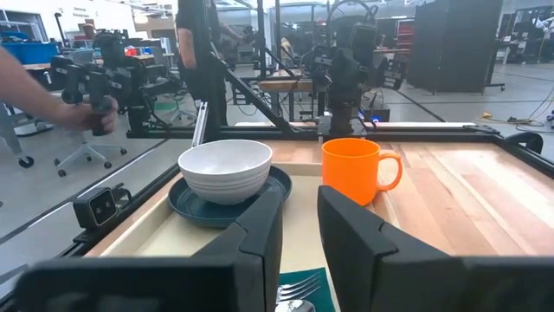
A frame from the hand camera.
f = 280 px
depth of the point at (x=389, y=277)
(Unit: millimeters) Roughly 53 mm.
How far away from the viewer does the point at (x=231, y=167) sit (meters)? The depth is 0.504 m.
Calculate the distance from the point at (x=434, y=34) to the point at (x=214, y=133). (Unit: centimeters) About 583.9 cm apart.
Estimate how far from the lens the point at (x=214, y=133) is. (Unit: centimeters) Its depth is about 81.2 cm.
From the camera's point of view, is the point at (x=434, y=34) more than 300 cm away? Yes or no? Yes.
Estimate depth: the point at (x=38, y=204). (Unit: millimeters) Somewhere near 2470 mm.
